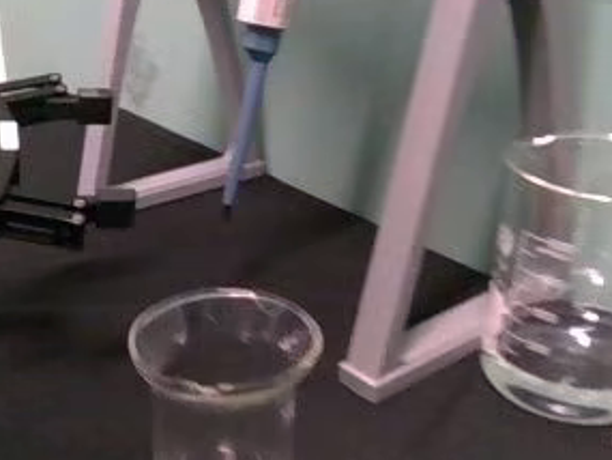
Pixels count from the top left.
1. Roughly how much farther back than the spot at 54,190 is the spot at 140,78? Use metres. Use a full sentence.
The difference in camera distance, the spot at 140,78 minus the spot at 54,190, is 0.165 metres.
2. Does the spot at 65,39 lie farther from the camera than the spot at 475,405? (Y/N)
Y
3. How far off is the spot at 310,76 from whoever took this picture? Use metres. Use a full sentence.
The distance from the camera to the spot at 310,76 is 0.646 metres.
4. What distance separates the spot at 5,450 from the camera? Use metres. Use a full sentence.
The distance between the camera and the spot at 5,450 comes out to 0.369 metres.
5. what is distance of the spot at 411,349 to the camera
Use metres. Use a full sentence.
The spot at 411,349 has a depth from the camera of 0.445 metres.
